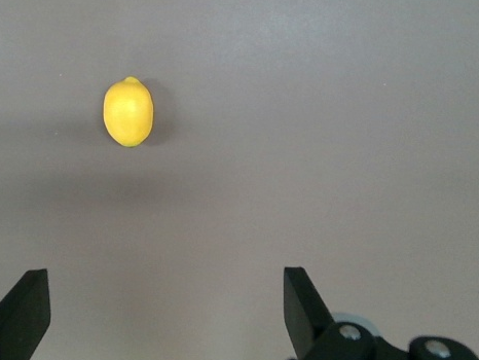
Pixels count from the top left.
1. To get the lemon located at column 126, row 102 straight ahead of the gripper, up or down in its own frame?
For pointing at the lemon located at column 126, row 102, the required vertical shift in gripper coordinates is up.
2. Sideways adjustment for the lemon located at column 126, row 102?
Roughly 6.8cm to the left for the lemon located at column 126, row 102.
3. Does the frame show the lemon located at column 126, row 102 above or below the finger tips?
The lemon located at column 126, row 102 appears above the finger tips in the frame.
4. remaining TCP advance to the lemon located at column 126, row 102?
34.0cm along the approach axis.
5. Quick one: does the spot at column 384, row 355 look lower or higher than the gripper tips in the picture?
In the picture, the spot at column 384, row 355 appears lower than the gripper tips.
